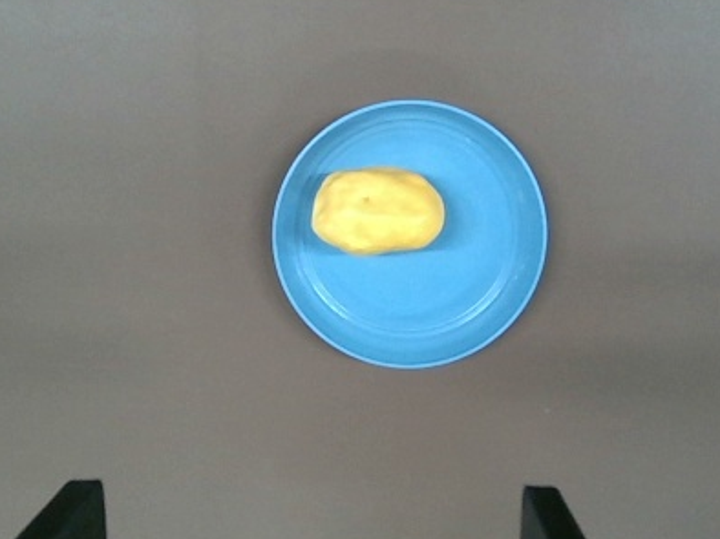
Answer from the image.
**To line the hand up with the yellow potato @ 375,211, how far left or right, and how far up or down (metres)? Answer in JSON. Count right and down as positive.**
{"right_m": 0.020, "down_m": -0.044}

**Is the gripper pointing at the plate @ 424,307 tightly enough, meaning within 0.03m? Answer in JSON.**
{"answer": false}

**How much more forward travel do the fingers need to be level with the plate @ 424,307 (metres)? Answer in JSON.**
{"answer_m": 0.380}

